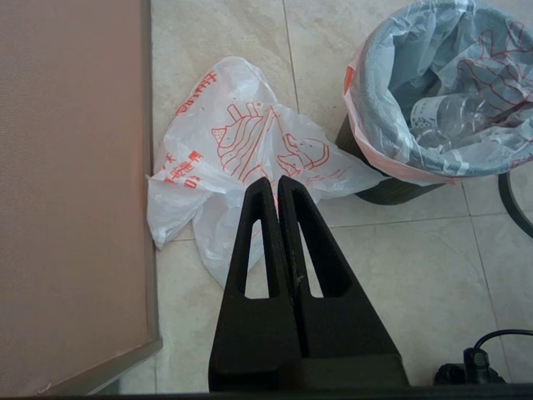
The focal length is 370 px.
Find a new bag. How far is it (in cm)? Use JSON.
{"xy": [234, 145], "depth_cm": 66.4}
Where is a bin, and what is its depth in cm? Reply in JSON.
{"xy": [383, 191], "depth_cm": 63.8}
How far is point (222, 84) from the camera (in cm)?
70.7
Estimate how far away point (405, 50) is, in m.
0.526
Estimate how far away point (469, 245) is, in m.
0.687
